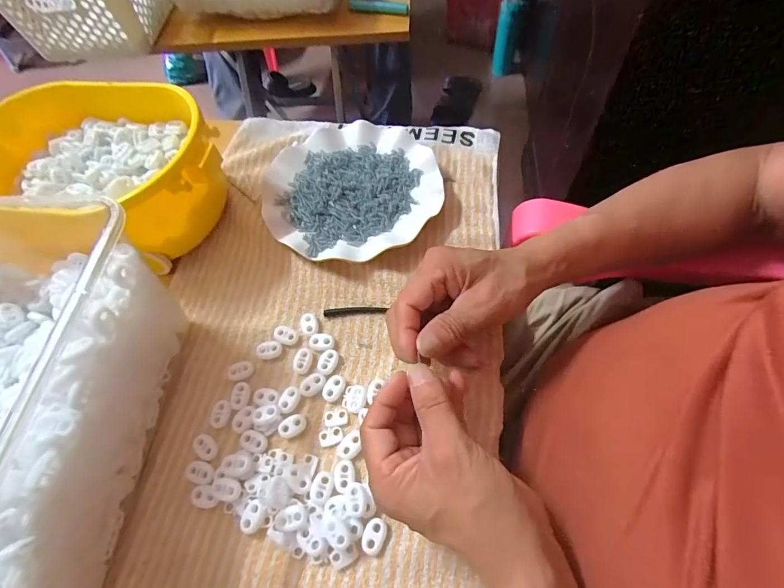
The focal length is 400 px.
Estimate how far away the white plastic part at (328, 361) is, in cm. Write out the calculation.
Endpoints: (328, 349), (328, 375)
Physical size ≈ 2.2 cm
Size in pixels = 375 - 349 = 26 px
Distance = focal length × physical size / size in pixels = 400 × 2.2 / 26 = 33.8 cm
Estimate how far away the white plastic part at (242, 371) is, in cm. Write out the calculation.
Endpoints: (227, 371), (253, 371)
Physical size ≈ 2.2 cm
Size in pixels = 253 - 227 = 26 px
Distance = focal length × physical size / size in pixels = 400 × 2.2 / 26 = 33.8 cm
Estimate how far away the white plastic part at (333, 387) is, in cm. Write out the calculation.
Endpoints: (341, 375), (327, 402)
Physical size ≈ 2.4 cm
Size in pixels = √((341 - 327)² + (402 - 375)²) = 30 px
Distance = focal length × physical size / size in pixels = 400 × 2.4 / 30 = 32.0 cm
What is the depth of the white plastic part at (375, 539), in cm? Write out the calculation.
Endpoints: (380, 518), (368, 555)
Physical size ≈ 2.7 cm
Size in pixels = √((380 - 368)² + (555 - 518)²) = 39 px
Distance = focal length × physical size / size in pixels = 400 × 2.7 / 39 = 27.7 cm
